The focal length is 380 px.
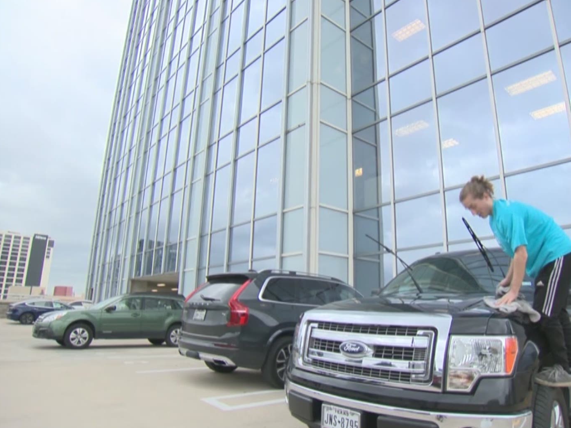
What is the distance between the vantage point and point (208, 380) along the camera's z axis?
601 cm

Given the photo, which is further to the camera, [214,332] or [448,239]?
[448,239]

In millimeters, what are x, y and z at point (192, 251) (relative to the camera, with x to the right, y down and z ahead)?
(-4040, 1618, 17076)

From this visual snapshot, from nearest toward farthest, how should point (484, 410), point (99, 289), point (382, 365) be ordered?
1. point (484, 410)
2. point (382, 365)
3. point (99, 289)

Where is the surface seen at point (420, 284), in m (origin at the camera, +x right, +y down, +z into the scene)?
(1.33, 0.69, 3.69)

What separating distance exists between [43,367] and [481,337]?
7281 millimetres

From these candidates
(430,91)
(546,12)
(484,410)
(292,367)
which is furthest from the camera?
(430,91)

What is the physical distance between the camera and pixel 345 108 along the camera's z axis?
13.1 m

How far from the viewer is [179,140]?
21.2 metres

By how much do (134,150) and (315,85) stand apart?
20412mm

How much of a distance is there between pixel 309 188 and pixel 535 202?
585cm

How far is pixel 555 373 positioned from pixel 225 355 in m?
3.92

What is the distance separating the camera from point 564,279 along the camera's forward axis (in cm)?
266

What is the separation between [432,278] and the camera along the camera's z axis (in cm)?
369

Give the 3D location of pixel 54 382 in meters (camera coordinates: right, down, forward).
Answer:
(-3.26, 2.38, 5.66)

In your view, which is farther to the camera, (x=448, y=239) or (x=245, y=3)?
(x=245, y=3)

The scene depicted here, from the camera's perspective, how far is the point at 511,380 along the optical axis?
6.98 feet

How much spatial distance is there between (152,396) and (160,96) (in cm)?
2408

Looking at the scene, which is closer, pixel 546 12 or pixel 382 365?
pixel 382 365

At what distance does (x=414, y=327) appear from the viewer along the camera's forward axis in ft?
8.07

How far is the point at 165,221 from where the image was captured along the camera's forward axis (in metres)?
20.7

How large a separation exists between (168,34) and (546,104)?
1005 inches

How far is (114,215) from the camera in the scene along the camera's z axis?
3103 centimetres
